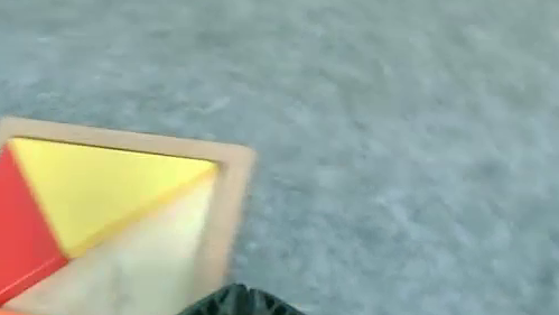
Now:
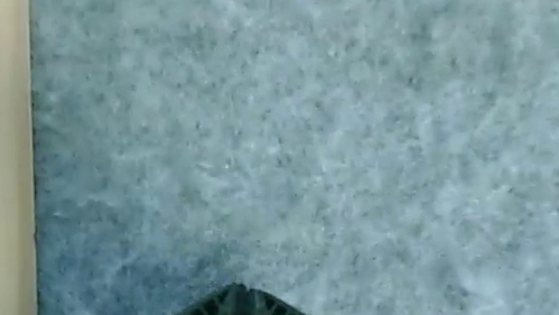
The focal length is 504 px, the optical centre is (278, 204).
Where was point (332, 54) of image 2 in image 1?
[474, 275]
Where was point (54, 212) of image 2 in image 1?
out of view
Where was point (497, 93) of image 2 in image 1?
out of view
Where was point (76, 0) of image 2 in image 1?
[285, 180]
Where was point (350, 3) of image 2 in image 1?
[494, 241]
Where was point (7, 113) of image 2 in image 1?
[219, 248]
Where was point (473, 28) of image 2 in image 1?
out of view
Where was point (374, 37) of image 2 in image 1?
[511, 273]
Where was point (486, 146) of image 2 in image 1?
out of view
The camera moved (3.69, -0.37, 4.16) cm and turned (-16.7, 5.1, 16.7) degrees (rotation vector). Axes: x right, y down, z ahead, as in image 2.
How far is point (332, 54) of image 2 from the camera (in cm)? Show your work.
In image 1: (474, 275)
Lens distortion: small
Corrected for the turn = (474, 275) rotated by (16.7, -5.1, -16.7) degrees = (418, 77)
Disparity in x = 418 - 332 = 86 px
Pixels from centre = 418 - 278 = 140 px
Depth = (focal length × move right - pixels from centre × move ahead) / disparity = (504 × 3.69 - 140 × 4.16) / 86 = (1859.76 - 582.4) / 86 = 1277.36 / 86 = 14.9 cm
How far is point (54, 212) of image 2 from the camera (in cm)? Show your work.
In image 1: out of view, so can't triangulate
Depth by eye ≈ 15.0 cm
